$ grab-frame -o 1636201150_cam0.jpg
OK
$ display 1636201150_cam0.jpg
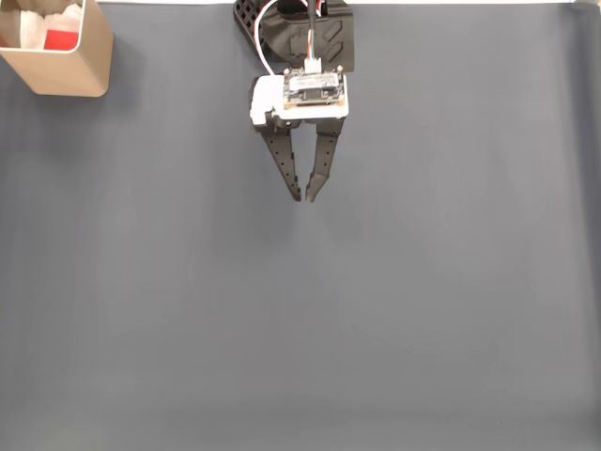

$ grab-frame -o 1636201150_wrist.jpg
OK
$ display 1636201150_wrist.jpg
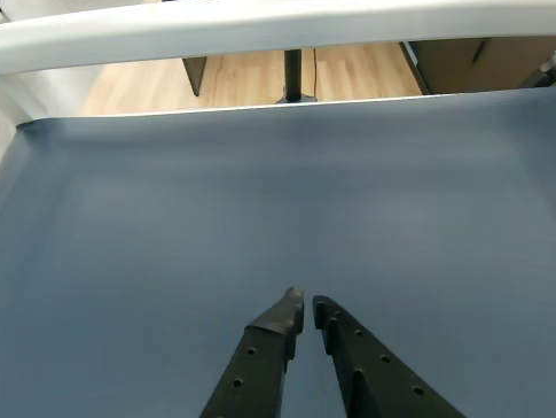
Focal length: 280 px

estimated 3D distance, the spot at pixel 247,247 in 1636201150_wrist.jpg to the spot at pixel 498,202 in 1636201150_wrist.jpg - 220 mm.
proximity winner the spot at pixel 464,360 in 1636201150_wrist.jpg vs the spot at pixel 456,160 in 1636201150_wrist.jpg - The spot at pixel 464,360 in 1636201150_wrist.jpg.
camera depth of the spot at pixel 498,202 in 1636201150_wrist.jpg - 254 mm.
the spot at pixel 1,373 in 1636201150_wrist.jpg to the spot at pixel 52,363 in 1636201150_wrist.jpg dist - 40 mm.
